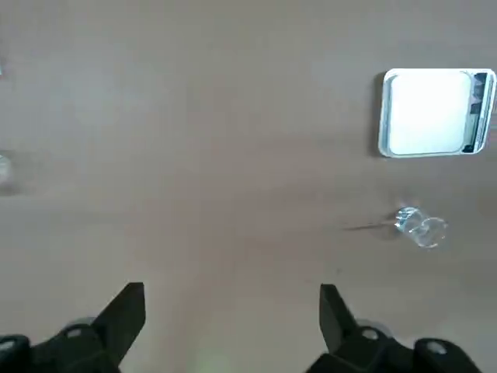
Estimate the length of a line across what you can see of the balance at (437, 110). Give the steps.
Real span ≈ 14.7 cm
Endpoints: (437, 68), (437, 155)
Span in pixels = 155 − 68 = 87 px
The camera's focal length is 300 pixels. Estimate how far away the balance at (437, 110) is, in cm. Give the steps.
Distance from the camera = focal length × real span ÷ span in pixels = 300 × 14.7 ÷ 87 = 50.7 cm
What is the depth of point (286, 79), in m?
0.511
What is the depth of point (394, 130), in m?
0.514
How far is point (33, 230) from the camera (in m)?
0.539
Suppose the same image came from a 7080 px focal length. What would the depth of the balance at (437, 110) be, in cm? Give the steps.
Distance from the camera = focal length × real span ÷ span in pixels = 7080 × 14.7 ÷ 87 = 1196.3 cm
